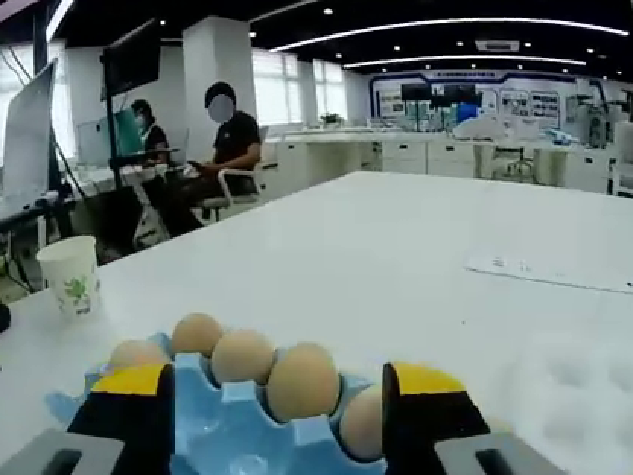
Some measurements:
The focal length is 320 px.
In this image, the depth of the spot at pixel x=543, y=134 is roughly 2.45 m.
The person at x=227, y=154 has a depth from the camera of 2.09 m.
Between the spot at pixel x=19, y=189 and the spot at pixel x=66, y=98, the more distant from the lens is the spot at pixel x=66, y=98.
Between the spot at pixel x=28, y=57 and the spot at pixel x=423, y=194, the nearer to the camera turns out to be the spot at pixel x=423, y=194.
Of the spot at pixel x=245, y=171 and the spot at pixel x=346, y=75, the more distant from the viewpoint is the spot at pixel x=346, y=75.
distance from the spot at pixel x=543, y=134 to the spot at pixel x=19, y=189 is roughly 3.59 m
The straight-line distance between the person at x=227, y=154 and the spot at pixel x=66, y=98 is 3.33 m.
